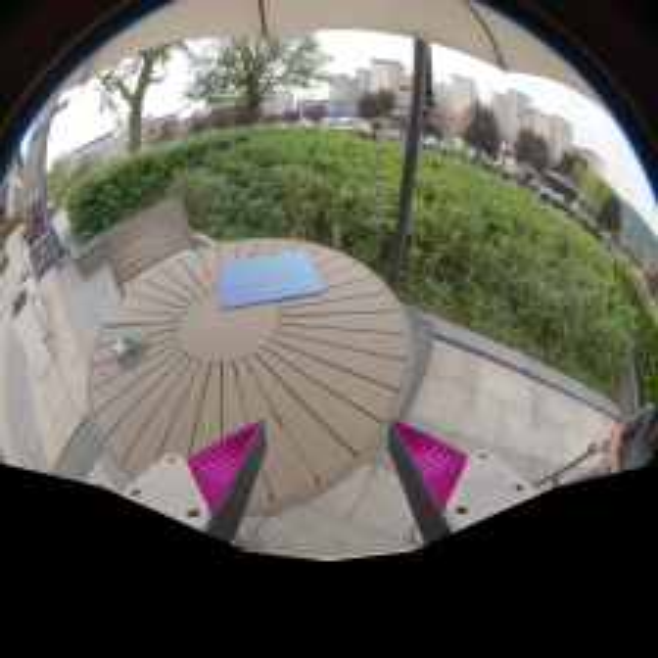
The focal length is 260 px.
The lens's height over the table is 39.2 cm.
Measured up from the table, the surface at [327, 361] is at 0.0 cm.
